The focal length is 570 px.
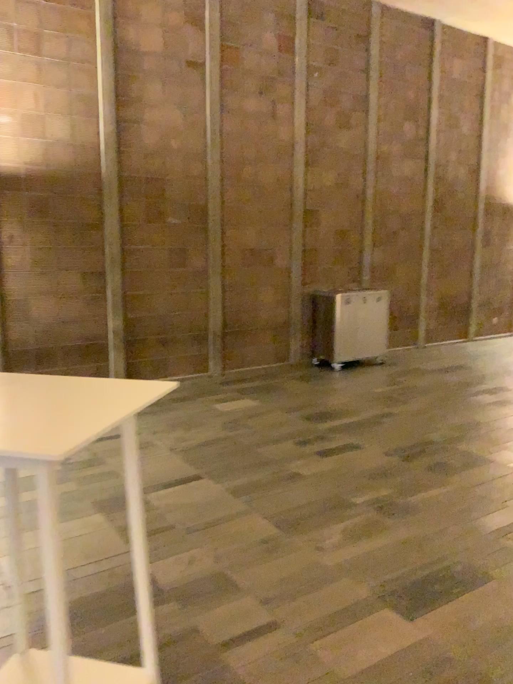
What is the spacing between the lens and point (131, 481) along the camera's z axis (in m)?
1.59

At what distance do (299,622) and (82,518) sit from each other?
1.46m

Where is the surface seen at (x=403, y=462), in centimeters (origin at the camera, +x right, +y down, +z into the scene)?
(108, 90, 418)

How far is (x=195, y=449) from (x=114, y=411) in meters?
3.15

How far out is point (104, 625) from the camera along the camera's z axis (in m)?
2.35

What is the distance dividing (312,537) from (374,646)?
0.88 metres

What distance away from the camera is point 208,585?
2629mm

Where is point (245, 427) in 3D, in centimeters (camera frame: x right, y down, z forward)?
(-10, 77, 495)

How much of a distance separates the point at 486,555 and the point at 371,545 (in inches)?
22.9

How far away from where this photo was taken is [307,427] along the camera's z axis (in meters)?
4.95

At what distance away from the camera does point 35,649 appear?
1.83 metres

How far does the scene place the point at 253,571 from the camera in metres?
2.75

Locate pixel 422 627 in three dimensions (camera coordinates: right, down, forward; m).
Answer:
(0.68, 1.19, 2.35)

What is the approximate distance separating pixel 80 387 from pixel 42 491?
0.42 meters

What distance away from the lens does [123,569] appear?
278cm

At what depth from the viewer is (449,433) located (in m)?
4.77

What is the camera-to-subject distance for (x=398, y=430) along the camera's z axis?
191 inches

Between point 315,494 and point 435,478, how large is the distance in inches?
35.3
